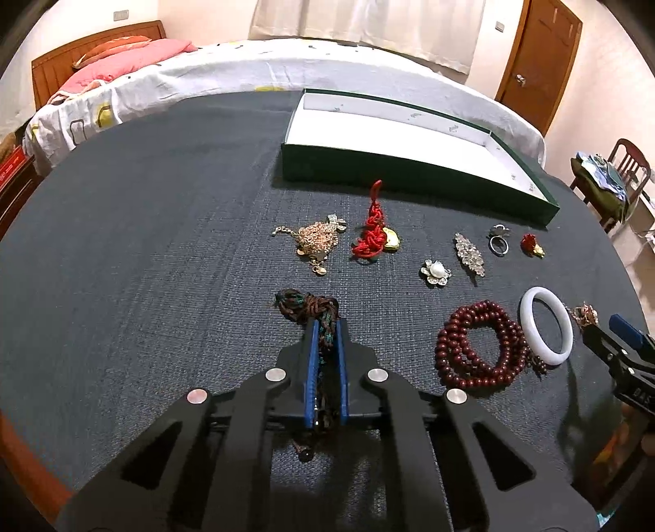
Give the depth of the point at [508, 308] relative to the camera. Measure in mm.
Looks like 151 mm.
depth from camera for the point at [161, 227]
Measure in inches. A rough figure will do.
Looks like 6 in.
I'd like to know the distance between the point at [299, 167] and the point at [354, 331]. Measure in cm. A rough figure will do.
roughly 14 cm
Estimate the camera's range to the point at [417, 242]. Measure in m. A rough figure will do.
I'd estimate 0.18 m.
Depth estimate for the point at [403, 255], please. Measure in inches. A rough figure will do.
Depth: 7 in.
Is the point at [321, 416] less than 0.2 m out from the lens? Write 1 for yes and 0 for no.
1
